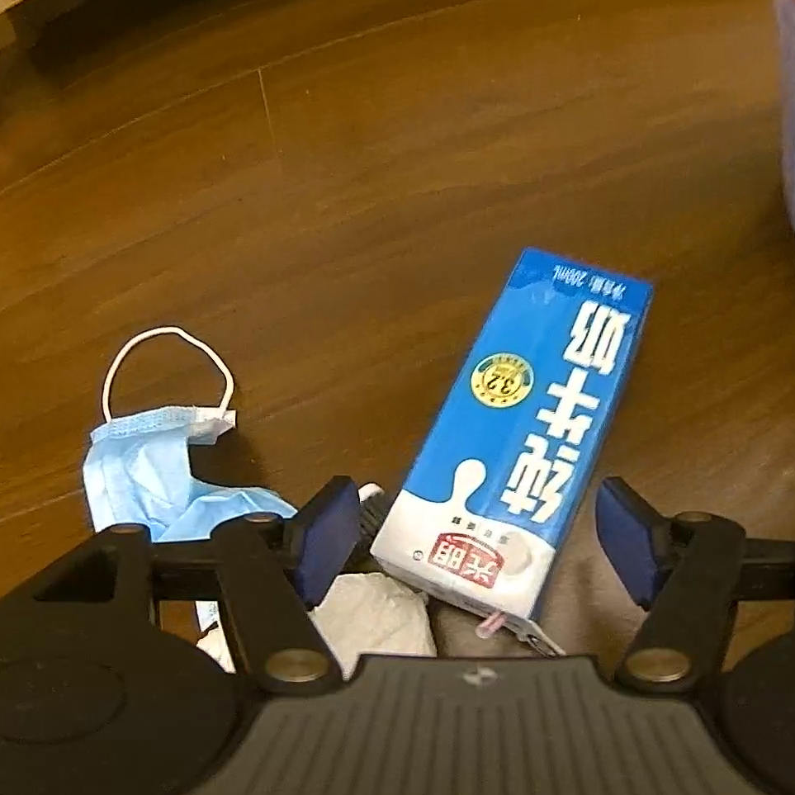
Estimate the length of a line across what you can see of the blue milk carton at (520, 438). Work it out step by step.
Physical span ≈ 4.5 cm
Endpoints: (439, 413), (593, 462)
Span in the image = √((593 − 439)² + (462 − 413)²) = 162 px
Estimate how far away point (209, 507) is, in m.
0.169
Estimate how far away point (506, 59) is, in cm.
36.2
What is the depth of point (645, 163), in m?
0.294
